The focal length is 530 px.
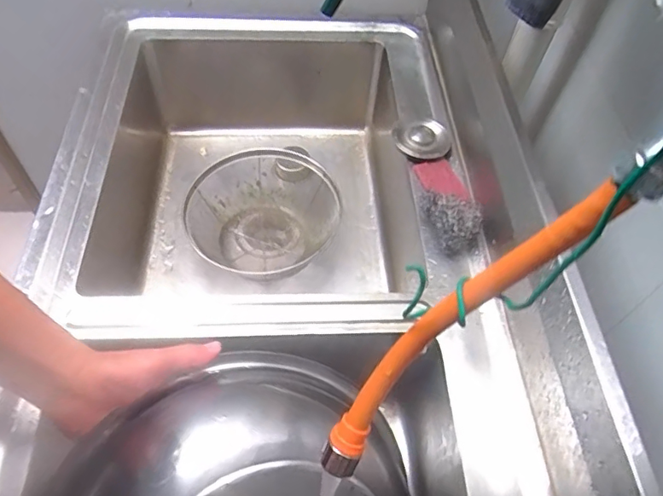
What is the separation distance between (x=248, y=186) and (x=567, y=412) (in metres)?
0.630

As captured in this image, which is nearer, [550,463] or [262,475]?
[262,475]

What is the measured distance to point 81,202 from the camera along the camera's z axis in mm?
660

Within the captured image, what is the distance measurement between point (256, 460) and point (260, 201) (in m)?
0.544

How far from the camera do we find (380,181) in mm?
1022

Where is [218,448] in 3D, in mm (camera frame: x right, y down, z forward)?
(-105, 187, 486)

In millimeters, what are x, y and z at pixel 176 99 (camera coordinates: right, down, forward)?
(-286, -274, 966)

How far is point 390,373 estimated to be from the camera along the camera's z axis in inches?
11.91

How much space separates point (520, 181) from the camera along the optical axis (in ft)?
1.939

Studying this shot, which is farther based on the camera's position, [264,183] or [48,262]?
[264,183]

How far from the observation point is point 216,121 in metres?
1.000

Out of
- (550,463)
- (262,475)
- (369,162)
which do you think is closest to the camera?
(262,475)

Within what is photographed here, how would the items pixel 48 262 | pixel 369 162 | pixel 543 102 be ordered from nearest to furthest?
pixel 48 262
pixel 543 102
pixel 369 162

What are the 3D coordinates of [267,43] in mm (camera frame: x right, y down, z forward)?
(-113, -361, 928)

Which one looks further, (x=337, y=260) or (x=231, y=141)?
(x=231, y=141)

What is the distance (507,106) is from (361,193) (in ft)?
1.219

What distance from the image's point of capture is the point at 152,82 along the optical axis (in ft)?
3.064

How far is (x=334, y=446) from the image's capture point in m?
0.314

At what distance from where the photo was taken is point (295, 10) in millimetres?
874

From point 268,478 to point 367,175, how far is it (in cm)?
67.3

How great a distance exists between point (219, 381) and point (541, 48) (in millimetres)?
641

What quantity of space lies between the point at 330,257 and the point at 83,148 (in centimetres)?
41.4

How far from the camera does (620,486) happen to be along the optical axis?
0.402 metres
